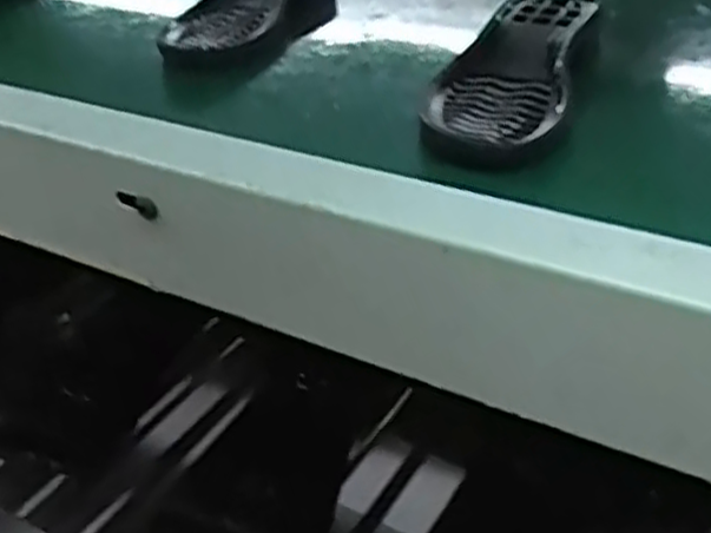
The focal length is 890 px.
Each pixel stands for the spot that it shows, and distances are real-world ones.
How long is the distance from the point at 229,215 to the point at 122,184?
0.07 metres

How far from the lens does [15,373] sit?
2.834ft

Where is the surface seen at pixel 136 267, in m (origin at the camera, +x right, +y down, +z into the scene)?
(-0.121, 0.000, 0.487)

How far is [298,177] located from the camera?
451 mm

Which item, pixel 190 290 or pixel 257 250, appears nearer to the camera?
pixel 257 250

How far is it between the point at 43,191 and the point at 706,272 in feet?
1.20

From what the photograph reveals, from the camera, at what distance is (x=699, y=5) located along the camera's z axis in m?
0.62

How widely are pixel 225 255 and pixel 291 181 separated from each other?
5.6cm

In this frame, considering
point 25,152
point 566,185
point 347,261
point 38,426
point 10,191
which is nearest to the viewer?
point 347,261

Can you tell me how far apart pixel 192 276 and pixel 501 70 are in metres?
0.21

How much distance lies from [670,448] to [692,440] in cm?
1.0

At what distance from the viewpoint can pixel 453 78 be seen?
1.659 feet

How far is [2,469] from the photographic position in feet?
2.55

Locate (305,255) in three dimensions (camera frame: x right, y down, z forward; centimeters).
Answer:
(-2.3, -0.5, 40.7)

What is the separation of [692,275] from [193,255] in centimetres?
24.9

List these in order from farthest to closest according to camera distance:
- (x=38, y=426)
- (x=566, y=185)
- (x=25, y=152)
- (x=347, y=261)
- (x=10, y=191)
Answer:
(x=38, y=426), (x=10, y=191), (x=25, y=152), (x=566, y=185), (x=347, y=261)

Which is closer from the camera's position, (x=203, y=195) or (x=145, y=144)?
(x=203, y=195)

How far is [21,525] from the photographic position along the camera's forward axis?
0.69 metres

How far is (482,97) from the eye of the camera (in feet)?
1.62

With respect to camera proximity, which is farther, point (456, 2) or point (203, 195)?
point (456, 2)

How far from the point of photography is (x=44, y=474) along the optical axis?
0.78 m

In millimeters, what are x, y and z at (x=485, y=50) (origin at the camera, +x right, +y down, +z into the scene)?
(79, -132, 539)

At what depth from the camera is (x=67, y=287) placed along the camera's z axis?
68.7 centimetres
